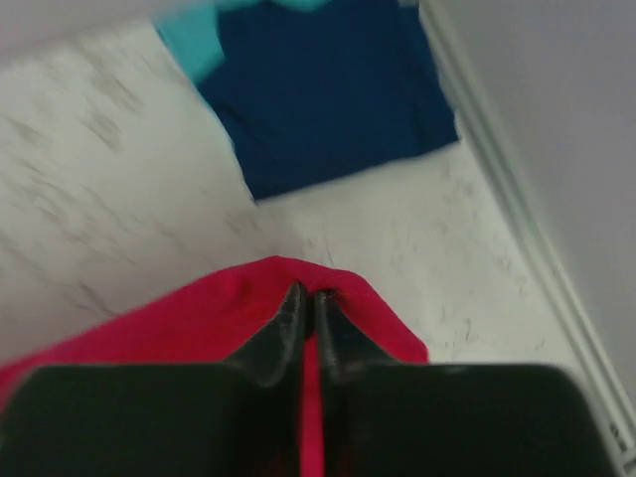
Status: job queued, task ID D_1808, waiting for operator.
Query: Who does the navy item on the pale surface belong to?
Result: I can't tell from the photo who owns the navy item.
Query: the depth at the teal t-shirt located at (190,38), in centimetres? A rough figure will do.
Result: 41 cm
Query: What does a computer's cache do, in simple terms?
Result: A cache keeps frequently used data close at hand so the computer can get to it faster.
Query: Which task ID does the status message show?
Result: The status message shows task ID D_1808.
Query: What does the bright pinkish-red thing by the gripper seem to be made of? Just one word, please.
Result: Fabric
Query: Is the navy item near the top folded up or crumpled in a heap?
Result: The navy item is neatly folded and lying flat.
